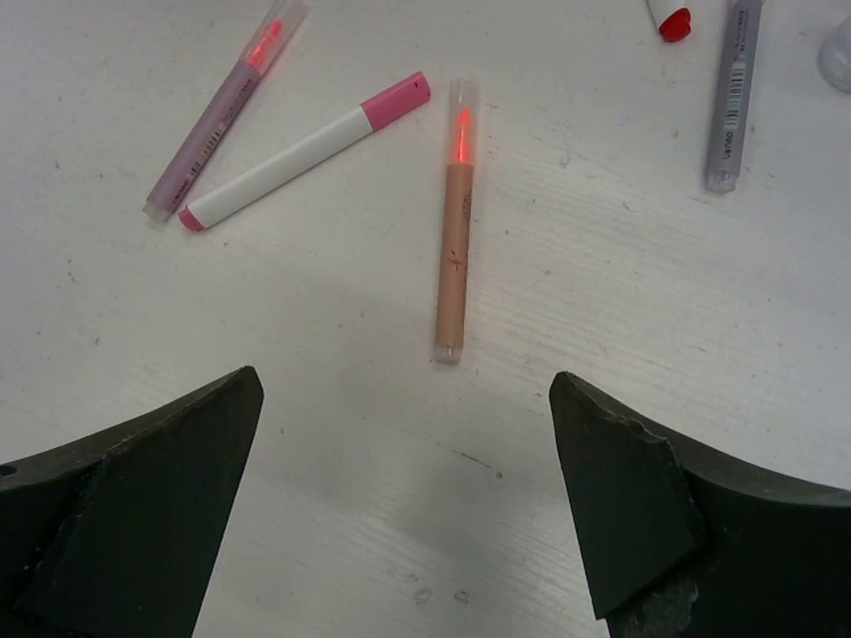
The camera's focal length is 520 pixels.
[request] What distance along the pointing axis separates the jaws from the orange pen located at (462, 89)? Measure in cm. Round it. Return JSON.
[reply] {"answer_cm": 14}
[request] Side offset from my fingertips to the purple pen located at (282, 20)? Measure in cm. Round it. Return JSON. Count right as positive.
[reply] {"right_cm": -6}
[request] what sideways move puts the gripper in line with the orange pen located at (462, 89)? Measure in cm. Round it. Return JSON. Count right as positive.
[reply] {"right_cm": 2}
[request] pointing line of jaws within 4 cm of the pink-capped marker located at (396, 100)
Return JSON.
[reply] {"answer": true}
[request] What distance along the pointing axis separates the jaws from the pink-capped marker located at (396, 100)? Measure in cm. Round it. Return JSON.
[reply] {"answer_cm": 13}
